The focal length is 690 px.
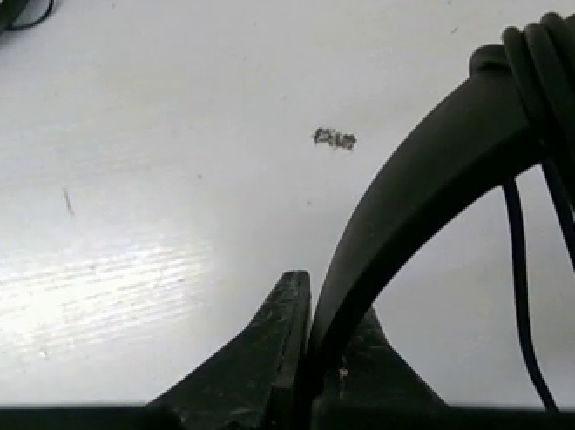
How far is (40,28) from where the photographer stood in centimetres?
45.0

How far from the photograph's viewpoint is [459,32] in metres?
0.474

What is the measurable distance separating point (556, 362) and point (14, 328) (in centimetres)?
35.7

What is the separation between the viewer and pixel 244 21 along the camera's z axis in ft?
1.515

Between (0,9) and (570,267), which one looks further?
(570,267)

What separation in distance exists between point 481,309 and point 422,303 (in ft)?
0.139

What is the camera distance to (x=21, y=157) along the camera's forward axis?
44.3 cm

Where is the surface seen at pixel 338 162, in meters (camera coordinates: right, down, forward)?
(0.035, -0.035, 0.460)

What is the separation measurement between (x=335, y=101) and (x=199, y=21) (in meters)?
0.104

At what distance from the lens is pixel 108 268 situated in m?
0.443

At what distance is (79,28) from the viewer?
0.452m

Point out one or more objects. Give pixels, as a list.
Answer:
- long black cable (549, 91)

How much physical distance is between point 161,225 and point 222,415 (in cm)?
37.7

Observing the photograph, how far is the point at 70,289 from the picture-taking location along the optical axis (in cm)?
44.0

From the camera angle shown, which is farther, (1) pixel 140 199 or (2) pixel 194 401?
(1) pixel 140 199

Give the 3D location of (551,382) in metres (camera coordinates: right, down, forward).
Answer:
(0.184, 0.117, 0.461)

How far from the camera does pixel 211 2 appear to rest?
1.512 ft

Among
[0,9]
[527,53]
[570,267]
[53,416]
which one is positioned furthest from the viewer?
[570,267]
